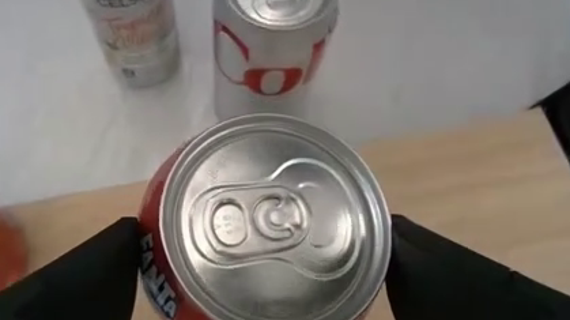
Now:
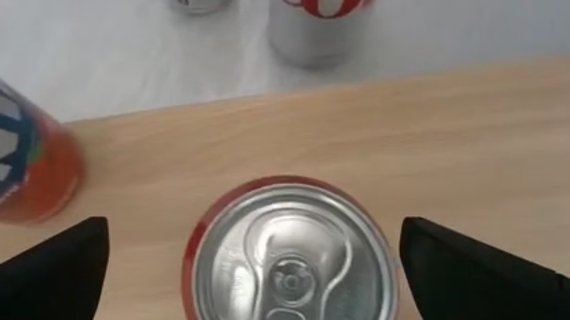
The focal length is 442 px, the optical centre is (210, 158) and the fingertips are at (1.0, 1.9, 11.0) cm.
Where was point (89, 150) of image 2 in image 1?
[31, 236]
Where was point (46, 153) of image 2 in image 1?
out of view
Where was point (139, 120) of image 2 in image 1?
[81, 202]
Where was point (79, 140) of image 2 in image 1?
[21, 225]
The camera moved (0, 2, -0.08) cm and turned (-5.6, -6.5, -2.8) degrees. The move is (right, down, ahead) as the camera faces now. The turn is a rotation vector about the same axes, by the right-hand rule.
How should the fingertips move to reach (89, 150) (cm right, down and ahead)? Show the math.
In image 1: (31, 236)
Lens distortion: small
Corrected for the turn = (31, 236) rotated by (5.6, 6.5, 2.8) degrees = (86, 183)
Shift in y = 183 − 150 = 33 px
Pixels from centre = 183 − 158 = 25 px
Depth = (focal length × move down − pixels from centre × move ahead) ÷ shift = (442 × 2 − 25 × (-0.08)) ÷ 33 = (884 − (-2)) ÷ 33 = 886 ÷ 33 = 26.8 cm
Right of the camera = (x − centre x) × depth ÷ focal length = (89 − 210) × 26.8 ÷ 442 = -7.3 cm
Down from the camera = (y − centre y) × depth ÷ focal length = (150 − 158) × 26.8 ÷ 442 = -0.5 cm
Offset = (right, down, depth) − fingertips = (-7.3, -0.5, 26.8) − (1.0, 1.9, 11.0) = (-8.3, -2.4, 15.8) cm
Between the fingers? no
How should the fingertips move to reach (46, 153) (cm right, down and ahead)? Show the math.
In image 1: out of view, so can't triangulate
Depth ≈ 21.5 cm
Right of the camera = (x − centre x) × depth ÷ focal length = (46 − 210) × 21.5 ÷ 442 = -8.0 cm
Down from the camera = (y − centre y) × depth ÷ focal length = (153 − 158) × 21.5 ÷ 442 = -0.2 cm
Offset = (right, down, depth) − fingertips = (-8.0, -0.2, 21.5) − (1.0, 1.9, 11.0) = (-9.0, -2.1, 10.5) cm
Between the fingers? no
